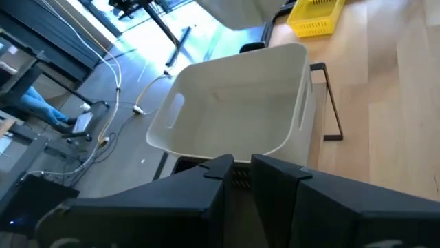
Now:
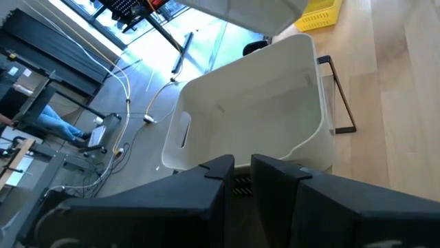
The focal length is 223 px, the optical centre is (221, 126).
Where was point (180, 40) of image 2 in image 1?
[177, 33]
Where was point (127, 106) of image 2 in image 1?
[117, 95]
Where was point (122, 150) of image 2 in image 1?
[107, 139]
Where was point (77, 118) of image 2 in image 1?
[63, 103]
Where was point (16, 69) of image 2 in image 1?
[2, 45]
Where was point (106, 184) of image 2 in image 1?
[88, 172]
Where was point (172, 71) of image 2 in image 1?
[166, 64]
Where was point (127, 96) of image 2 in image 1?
[117, 85]
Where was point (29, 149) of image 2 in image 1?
[9, 130]
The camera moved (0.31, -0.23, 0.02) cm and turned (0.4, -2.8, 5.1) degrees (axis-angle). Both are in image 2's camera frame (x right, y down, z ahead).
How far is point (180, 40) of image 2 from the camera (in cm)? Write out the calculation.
Match in image 1: (177, 33)
Lens distortion: small
Corrected for the turn = (177, 33) rotated by (-0.4, 2.8, -5.1) degrees = (180, 39)
Parallax in y = 39 − 40 = -1 px, too small to triangulate
Depth ≈ 305.6 cm
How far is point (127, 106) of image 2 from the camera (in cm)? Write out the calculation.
Match in image 1: (117, 95)
Lens distortion: small
Corrected for the turn = (117, 95) rotated by (-0.4, 2.8, -5.1) degrees = (128, 106)
Parallax in x = 128 − 127 = 1 px, too small to triangulate
Depth ≈ 293.9 cm
